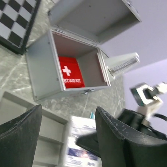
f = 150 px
whats the distance gripper tips -> the white cross at pixel (x=69, y=71)
37.0 centimetres

